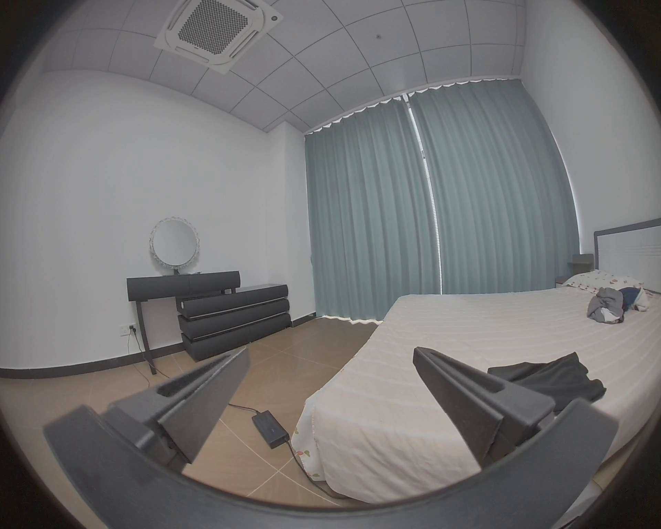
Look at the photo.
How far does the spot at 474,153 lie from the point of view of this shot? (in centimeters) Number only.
137.7
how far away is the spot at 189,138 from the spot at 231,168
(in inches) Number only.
25.2
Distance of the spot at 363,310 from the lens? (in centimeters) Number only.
218.1
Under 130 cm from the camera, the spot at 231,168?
no
